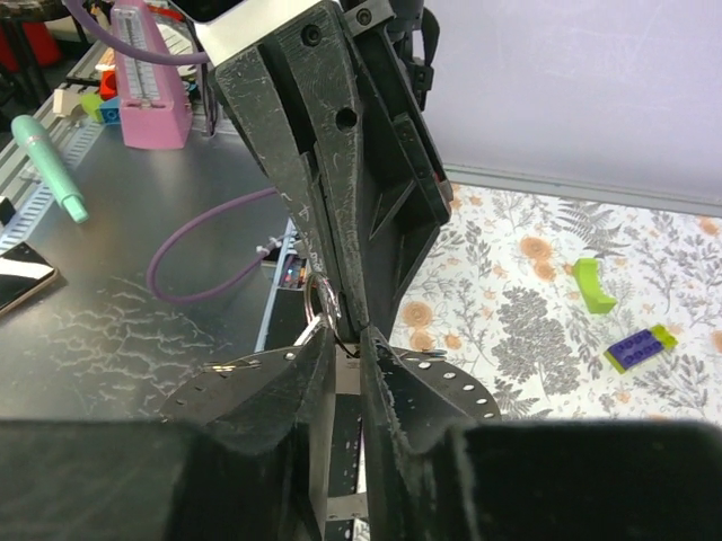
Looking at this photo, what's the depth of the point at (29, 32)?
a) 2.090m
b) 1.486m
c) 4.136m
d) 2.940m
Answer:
a
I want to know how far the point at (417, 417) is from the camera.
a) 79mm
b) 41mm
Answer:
a
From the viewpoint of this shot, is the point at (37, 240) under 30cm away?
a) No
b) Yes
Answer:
a
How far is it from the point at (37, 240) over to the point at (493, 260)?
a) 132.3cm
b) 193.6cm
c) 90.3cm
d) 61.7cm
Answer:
d
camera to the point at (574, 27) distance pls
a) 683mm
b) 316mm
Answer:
a
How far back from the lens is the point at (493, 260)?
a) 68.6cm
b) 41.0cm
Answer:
a
